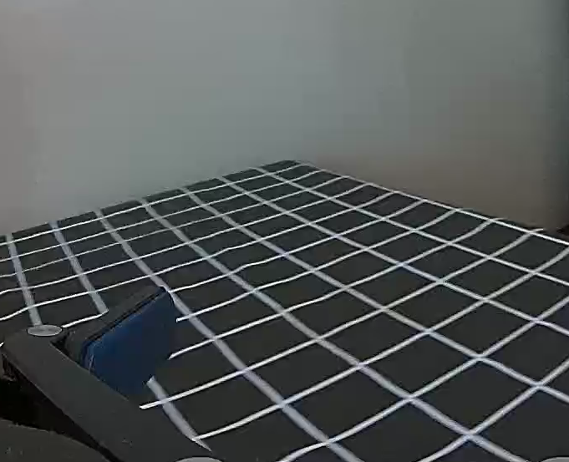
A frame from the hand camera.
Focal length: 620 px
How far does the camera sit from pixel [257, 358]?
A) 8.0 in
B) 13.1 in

B

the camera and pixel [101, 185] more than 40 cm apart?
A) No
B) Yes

B

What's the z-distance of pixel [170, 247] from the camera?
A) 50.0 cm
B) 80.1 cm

A

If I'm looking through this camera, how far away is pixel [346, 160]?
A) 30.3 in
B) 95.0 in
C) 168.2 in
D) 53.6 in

A

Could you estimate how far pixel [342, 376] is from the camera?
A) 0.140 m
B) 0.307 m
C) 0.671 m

B

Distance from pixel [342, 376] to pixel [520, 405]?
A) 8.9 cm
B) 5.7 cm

A

